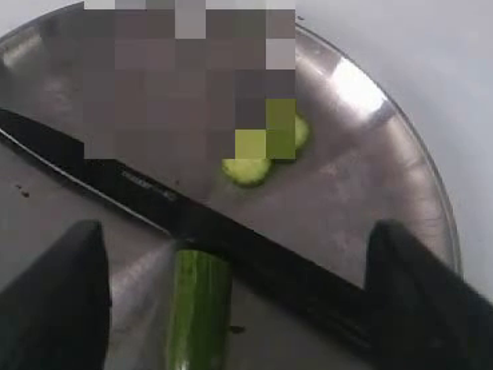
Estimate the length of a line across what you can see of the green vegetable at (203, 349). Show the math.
Physical size ≈ 2.4 cm
Endpoints: (167, 345), (225, 352)
Size in the image = √((225 − 167)² + (352 − 345)²) = 58 px
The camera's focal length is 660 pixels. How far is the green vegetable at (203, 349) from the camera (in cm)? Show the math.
Depth = focal length × physical size / size in the image = 660 × 2.4 / 58 = 27.3 cm
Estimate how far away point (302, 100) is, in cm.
36.6
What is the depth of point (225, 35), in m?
0.380
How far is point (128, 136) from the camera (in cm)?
33.4
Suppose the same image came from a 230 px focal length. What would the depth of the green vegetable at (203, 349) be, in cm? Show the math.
Depth = focal length × physical size / size in the image = 230 × 2.4 / 58 = 9.5 cm
